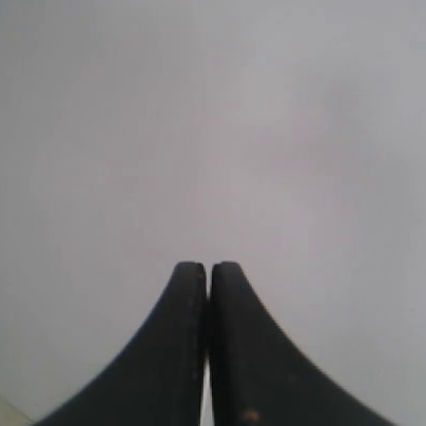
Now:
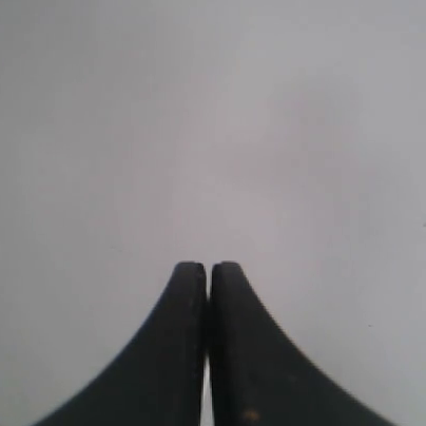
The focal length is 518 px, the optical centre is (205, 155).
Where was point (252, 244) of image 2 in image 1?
[285, 236]
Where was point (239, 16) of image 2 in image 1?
[253, 8]
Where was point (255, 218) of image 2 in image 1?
[286, 210]
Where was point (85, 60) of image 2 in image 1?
[105, 66]
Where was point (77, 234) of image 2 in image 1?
[111, 239]
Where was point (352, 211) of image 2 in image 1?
[384, 195]
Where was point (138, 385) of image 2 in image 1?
on the gripper
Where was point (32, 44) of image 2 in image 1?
[52, 56]
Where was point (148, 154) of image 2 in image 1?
[173, 154]
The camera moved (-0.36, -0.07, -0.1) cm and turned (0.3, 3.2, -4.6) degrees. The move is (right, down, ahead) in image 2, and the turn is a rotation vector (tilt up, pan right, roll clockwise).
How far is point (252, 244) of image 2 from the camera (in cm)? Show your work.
Same point in image 1: (285, 236)
Lens distortion: small
With the camera's turn undone = (285, 236) rotated by (-0.3, -3.2, 4.6) degrees = (249, 243)
Shift in x = 249 − 252 = -3 px, too small to triangulate
Depth ≈ 54.0 cm
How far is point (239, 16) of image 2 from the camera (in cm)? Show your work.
Same point in image 1: (253, 8)
Lens distortion: small
With the camera's turn undone = (253, 8) rotated by (-0.3, -3.2, 4.6) degrees = (235, 15)
Shift in x = 235 − 239 = -4 px, too small to triangulate
Depth ≈ 50.3 cm
